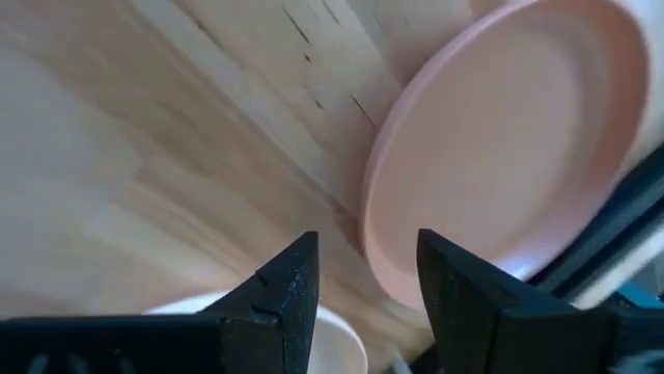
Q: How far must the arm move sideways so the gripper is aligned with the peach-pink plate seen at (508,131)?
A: right: 8.9 centimeters
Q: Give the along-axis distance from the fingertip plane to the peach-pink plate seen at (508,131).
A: 10.0 centimeters
